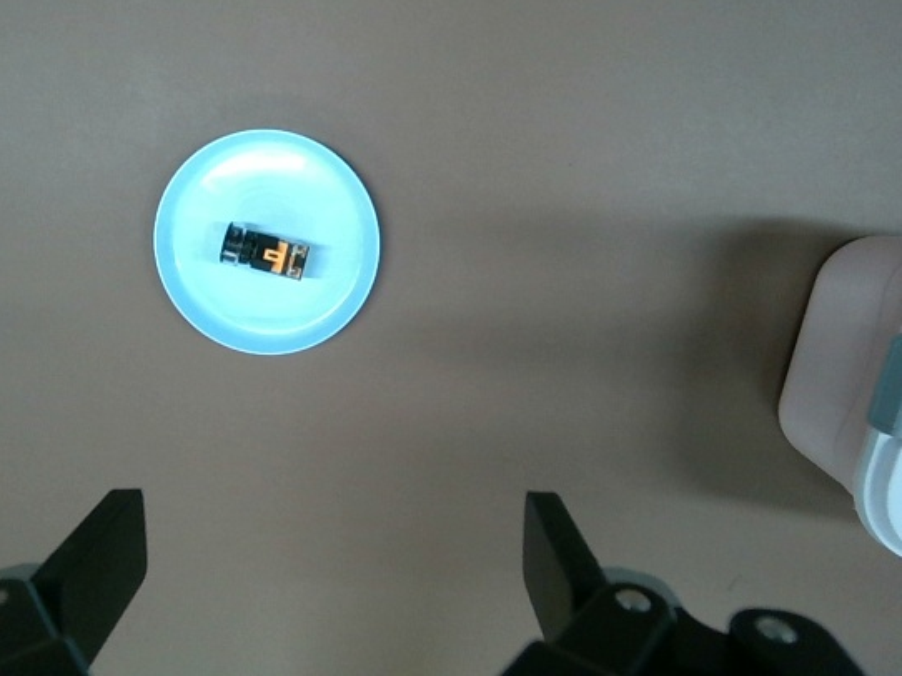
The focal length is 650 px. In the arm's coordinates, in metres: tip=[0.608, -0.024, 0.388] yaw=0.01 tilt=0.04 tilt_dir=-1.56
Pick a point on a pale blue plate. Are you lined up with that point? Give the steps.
Pale blue plate: at (272, 180)
Spot straight below the gripper: (362, 299)
Gap right in the image ≈ -0.072 m
Gap up in the image ≈ 0.101 m
Image right, in the arm's axes = (cos(yaw), sin(yaw)) = (cos(0.01), sin(0.01)) = (1.000, 0.010)
Image up, in the arm's axes = (-sin(yaw), cos(yaw)) = (-0.010, 1.000)
Move = gap right · image right + gap up · image up = -0.072 · (1.000, 0.010) + 0.101 · (-0.010, 1.000) = (-0.073, 0.100) m
New position = tip + move = (0.608, -0.024) + (-0.073, 0.100) = (0.535, 0.076) m
Distance to move = √((-0.073)² + 0.100²) = 0.124 m
Lined up (within 0.02 m)? 0.124 ≥ 0.02, so no
